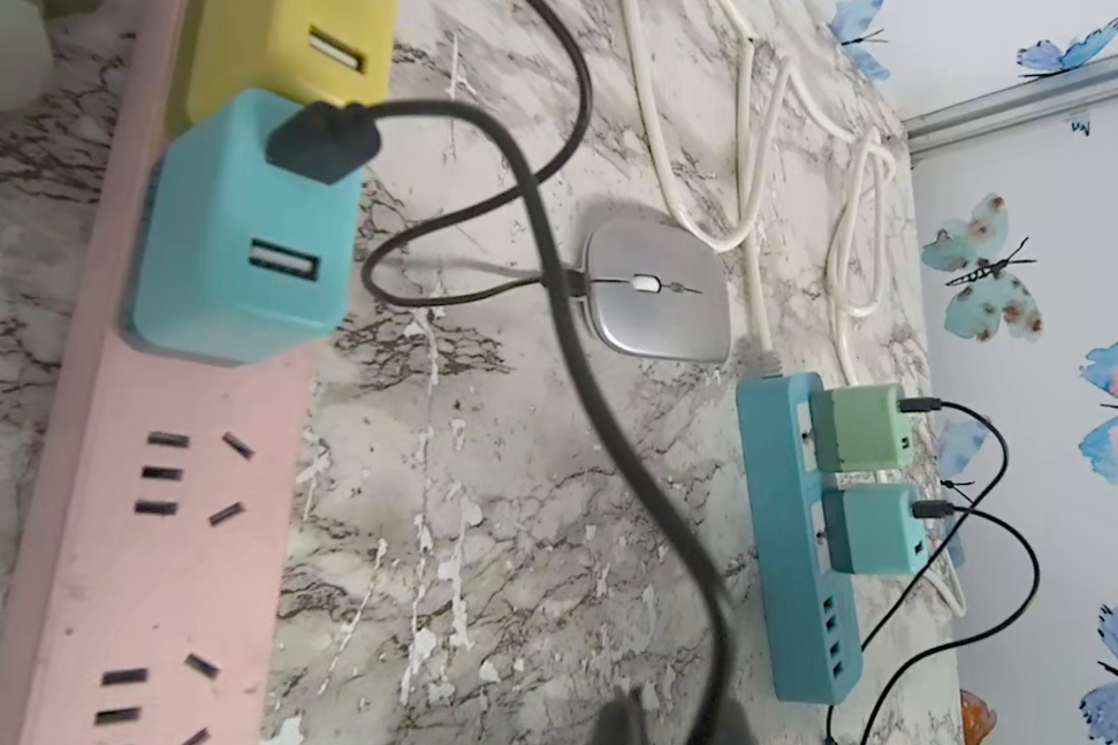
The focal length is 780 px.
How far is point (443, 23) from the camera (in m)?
0.279
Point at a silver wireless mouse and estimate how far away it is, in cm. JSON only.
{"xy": [658, 301], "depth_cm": 33.8}
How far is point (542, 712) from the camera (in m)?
0.268
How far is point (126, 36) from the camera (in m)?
0.191
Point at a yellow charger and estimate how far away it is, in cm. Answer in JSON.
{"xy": [289, 28], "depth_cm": 14.6}
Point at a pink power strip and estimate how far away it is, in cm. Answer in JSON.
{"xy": [121, 723], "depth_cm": 14.5}
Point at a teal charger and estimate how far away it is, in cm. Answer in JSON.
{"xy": [251, 234], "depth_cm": 13.5}
